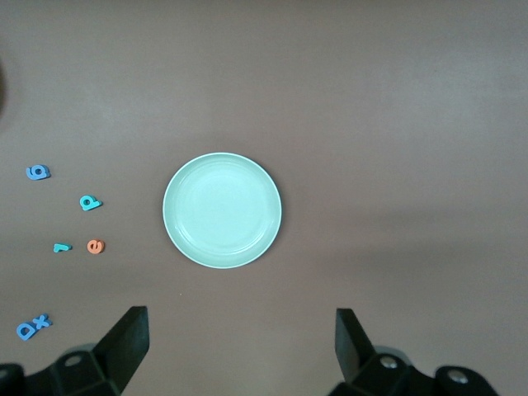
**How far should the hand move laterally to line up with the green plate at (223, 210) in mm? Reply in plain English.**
60 mm to the left.

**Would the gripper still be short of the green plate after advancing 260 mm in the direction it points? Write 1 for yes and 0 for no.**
1

